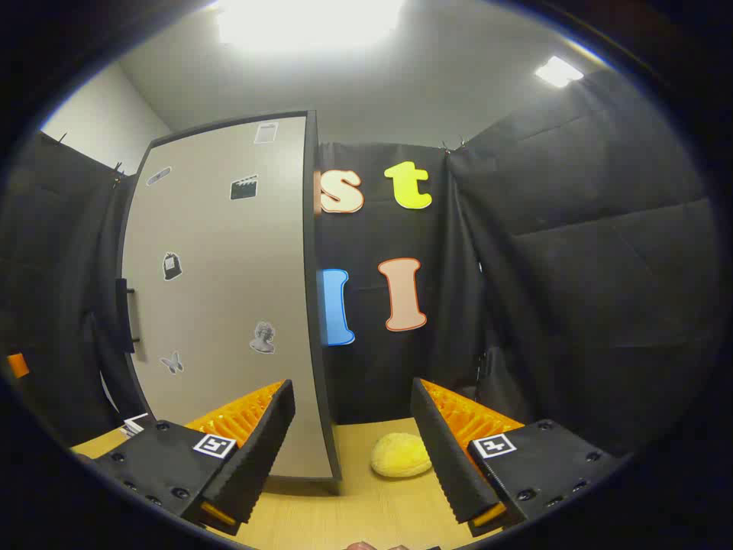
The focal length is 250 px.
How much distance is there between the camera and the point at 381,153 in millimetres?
940

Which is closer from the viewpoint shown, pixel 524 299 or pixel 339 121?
pixel 524 299

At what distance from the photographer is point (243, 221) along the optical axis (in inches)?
12.74

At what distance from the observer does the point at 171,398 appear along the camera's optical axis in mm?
283

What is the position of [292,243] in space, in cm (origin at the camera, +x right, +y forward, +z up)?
(-10.3, 32.9, 5.1)

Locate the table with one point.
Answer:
[353,512]

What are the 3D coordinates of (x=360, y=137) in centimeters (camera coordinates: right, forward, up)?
(-2.2, 95.6, 71.8)

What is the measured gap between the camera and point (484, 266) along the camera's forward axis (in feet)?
2.252

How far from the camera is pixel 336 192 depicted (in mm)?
909

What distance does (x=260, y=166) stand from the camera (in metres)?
0.334

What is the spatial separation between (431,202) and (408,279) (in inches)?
14.78

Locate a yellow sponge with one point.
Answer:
(400,454)

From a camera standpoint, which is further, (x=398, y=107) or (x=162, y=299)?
(x=398, y=107)

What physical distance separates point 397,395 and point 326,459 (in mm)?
700

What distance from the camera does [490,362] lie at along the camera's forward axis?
637mm

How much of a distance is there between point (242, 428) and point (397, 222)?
0.930m

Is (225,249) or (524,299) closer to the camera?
(225,249)

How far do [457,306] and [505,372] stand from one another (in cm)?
31.1

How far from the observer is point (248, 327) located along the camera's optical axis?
12.38 inches
